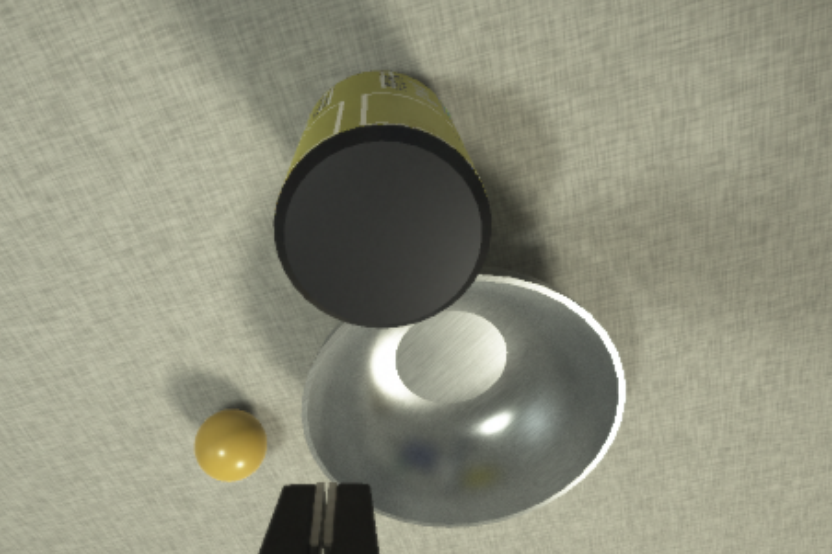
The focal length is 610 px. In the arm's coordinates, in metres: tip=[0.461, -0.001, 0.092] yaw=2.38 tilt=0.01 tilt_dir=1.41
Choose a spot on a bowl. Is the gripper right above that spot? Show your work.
Bowl: pixel (466, 403)
Where the gripper would land: (347, 249)
Error right in the picture ≈ 0.064 m
Error up in the picture ≈ -0.151 m
Picture right, in the arm's axes = (cos(yaw), sin(yaw)) = (cos(2.38), sin(2.38)) = (-0.724, 0.690)
Picture up, in the arm's axes = (-sin(yaw), cos(yaw)) = (-0.690, -0.724)
Move = error right * picture right + error up * picture up = 0.064 * (-0.724, 0.690) + (-0.151) * (-0.690, -0.724) = (0.058, 0.153) m
New position = tip + move = (0.461, -0.001) + (0.058, 0.153) = (0.519, 0.152) m
Distance to move = sqrt(0.058^2 + 0.153^2) = 0.164 m
Lined up (within 0.02 m)? 0.164 >= 0.02, so no
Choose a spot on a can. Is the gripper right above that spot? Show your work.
Can: pixel (381, 205)
Where the gripper would land: (347, 249)
Error right in the picture ≈ 0.012 m
Error up in the picture ≈ 0.015 m
Picture right, in the arm's axes = (cos(yaw), sin(yaw)) = (cos(2.38), sin(2.38)) = (-0.724, 0.690)
Picture up, in the arm's axes = (-sin(yaw), cos(yaw)) = (-0.690, -0.724)
Move = error right * picture right + error up * picture up = 0.012 * (-0.724, 0.690) + 0.015 * (-0.690, -0.724) = (-0.019, -0.003) m
New position = tip + move = (0.461, -0.001) + (-0.019, -0.003) = (0.442, -0.004) m
Distance to move = sqrt((-0.019)^2 + (-0.003)^2) = 0.019 m
Lined up (within 0.02 m)? 0.019 < 0.02, so yes
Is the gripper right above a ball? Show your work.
Ball: pixel (231, 446)
Where the gripper would land: (347, 249)
Error right in the picture ≈ -0.074 m
Error up in the picture ≈ -0.154 m
Picture right, in the arm's axes = (cos(yaw), sin(yaw)) = (cos(2.38), sin(2.38)) = (-0.724, 0.690)
Picture up, in the arm's axes = (-sin(yaw), cos(yaw)) = (-0.690, -0.724)
Move = error right * picture right + error up * picture up = -0.074 * (-0.724, 0.690) + (-0.154) * (-0.690, -0.724) = (0.160, 0.060) m
New position = tip + move = (0.461, -0.001) + (0.160, 0.060) = (0.621, 0.059) m
Distance to move = sqrt(0.160^2 + 0.060^2) = 0.171 m
Lined up (within 0.02 m)? 0.171 >= 0.02, so no
